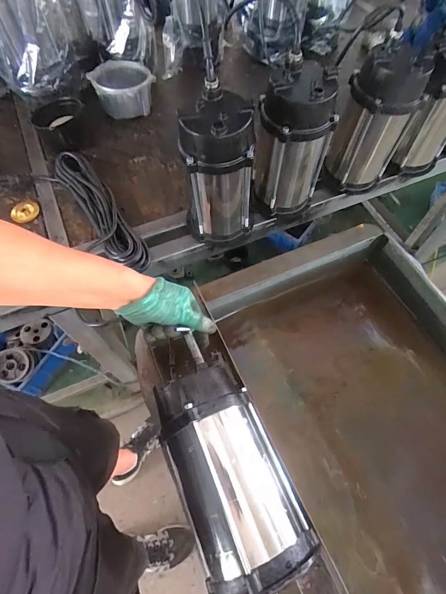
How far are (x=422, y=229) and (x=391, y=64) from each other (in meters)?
0.99

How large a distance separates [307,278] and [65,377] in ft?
3.55

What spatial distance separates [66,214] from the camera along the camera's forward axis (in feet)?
2.48

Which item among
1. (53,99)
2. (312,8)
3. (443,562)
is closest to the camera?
(443,562)

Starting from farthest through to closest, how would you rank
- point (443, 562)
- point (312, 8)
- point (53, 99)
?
point (312, 8)
point (53, 99)
point (443, 562)

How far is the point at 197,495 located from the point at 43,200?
0.71m

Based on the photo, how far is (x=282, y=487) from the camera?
41.8cm

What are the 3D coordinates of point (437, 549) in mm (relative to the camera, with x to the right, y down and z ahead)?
(418, 493, 647)

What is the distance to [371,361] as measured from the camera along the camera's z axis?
0.74 metres

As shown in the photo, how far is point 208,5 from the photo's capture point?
89.9cm

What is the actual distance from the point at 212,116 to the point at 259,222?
27.4cm

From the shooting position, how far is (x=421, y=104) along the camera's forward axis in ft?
1.99

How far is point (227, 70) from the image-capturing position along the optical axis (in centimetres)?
109.9

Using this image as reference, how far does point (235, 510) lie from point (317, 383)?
46.0 cm

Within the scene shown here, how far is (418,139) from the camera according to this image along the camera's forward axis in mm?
725

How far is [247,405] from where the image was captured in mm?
465

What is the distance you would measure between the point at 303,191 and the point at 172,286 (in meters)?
0.38

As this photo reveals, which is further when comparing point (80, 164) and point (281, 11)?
point (281, 11)

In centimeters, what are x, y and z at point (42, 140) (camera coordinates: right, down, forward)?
(-44.8, -39.1, 82.3)

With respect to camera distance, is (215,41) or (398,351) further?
(215,41)

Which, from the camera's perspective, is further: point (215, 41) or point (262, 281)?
point (215, 41)

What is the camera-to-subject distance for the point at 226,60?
42.25 inches

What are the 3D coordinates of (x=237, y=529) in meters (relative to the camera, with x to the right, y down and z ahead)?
(0.016, 0.258, 0.367)
